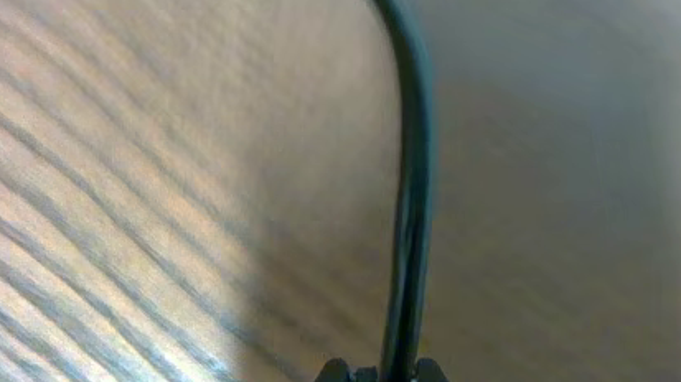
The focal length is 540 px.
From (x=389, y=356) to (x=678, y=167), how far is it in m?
0.102

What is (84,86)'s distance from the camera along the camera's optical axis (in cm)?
14.6

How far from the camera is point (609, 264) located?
14.4cm

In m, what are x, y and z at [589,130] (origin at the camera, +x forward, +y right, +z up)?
(0.152, 0.073, 0.018)

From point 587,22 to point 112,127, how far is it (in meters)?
0.141

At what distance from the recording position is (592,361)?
138mm

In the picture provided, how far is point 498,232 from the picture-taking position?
0.144 meters

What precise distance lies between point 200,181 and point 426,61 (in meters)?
0.071

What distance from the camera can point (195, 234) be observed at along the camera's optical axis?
14.0 centimetres

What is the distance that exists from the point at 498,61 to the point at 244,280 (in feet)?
0.312

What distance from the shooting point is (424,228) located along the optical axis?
14.3 cm

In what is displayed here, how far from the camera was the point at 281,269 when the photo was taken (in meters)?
0.139

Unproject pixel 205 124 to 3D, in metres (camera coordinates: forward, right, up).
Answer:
(0.146, -0.036, 0.018)

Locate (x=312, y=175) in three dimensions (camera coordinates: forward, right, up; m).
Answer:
(0.145, -0.007, 0.004)

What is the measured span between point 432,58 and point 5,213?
119 mm

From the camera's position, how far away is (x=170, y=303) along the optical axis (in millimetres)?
136

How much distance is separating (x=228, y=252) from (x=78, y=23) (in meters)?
0.074

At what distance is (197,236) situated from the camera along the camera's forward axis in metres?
0.139
